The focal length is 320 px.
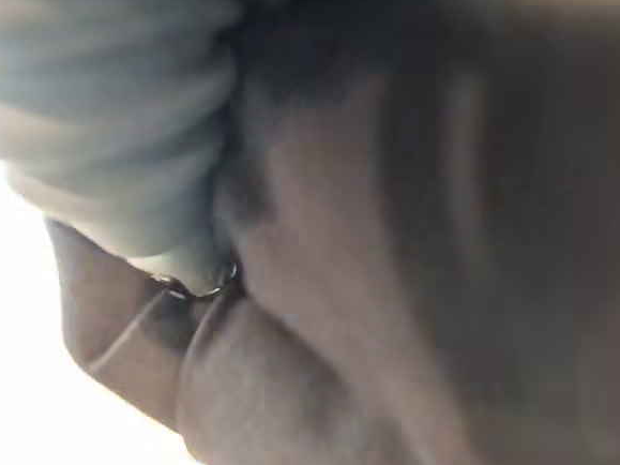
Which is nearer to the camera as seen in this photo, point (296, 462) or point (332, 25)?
point (332, 25)

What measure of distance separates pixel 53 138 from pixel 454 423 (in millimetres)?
124

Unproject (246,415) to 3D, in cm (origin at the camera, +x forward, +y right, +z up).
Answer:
(11.7, -2.4, -6.8)

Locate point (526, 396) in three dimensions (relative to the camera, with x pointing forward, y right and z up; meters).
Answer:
(0.087, 0.056, -0.043)

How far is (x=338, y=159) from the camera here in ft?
0.317

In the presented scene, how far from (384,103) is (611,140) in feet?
0.165

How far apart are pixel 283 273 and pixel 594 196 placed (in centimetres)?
7.7

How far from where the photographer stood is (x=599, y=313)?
0.255 ft

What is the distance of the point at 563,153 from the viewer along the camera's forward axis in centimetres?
8.0

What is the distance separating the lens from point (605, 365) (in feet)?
0.252

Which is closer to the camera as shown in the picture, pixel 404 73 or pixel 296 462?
pixel 404 73

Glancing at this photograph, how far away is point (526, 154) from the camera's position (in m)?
0.083

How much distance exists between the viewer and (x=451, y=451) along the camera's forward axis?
3.71 inches

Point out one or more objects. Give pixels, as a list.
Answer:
- tan skirt fabric [384,291]

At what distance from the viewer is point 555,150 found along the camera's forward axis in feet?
0.264

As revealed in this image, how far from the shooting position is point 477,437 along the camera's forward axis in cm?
9.1
